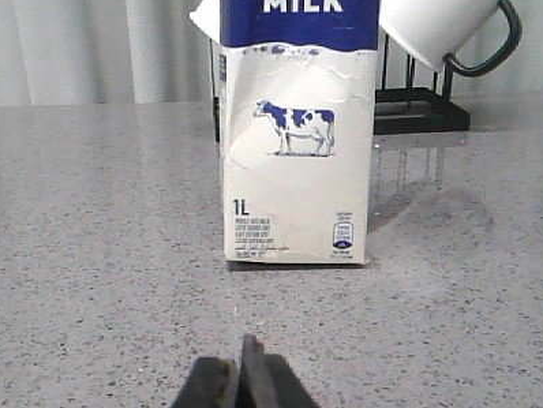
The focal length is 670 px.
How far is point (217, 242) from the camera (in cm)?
39.5
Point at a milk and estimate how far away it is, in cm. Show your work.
Location: (299, 8)
Edge pixels: (219, 105), (372, 107)
Apparent span = √((372 - 219)² + (107 - 105)²) = 153 px
Physical span ≈ 7.3 cm
Distance = focal length · physical span / apparent span = 670 · 7.3 / 153 = 32.0 cm
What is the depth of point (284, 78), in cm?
31.5
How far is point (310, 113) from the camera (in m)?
0.320
